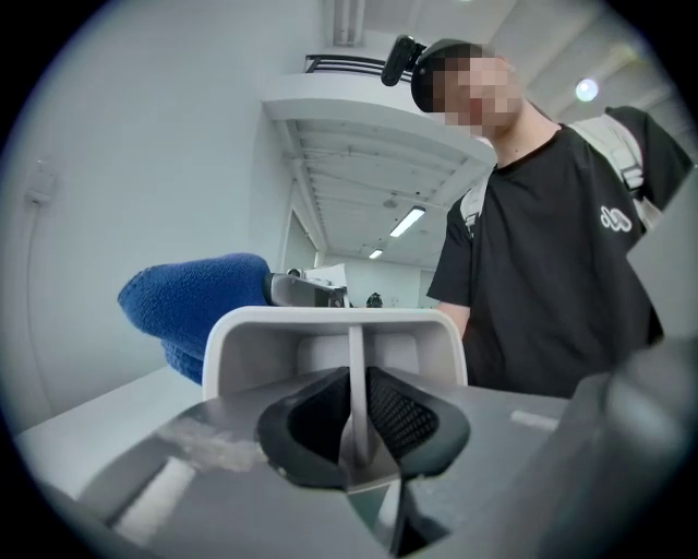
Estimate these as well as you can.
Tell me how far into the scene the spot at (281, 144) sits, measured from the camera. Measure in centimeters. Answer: 118 cm
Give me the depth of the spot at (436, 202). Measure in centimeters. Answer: 213 cm
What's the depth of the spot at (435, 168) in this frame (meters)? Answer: 1.54 m
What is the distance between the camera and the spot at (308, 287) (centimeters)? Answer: 15 cm
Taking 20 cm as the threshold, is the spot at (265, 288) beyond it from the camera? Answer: no
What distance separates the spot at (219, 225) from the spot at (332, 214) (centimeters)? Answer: 250 cm
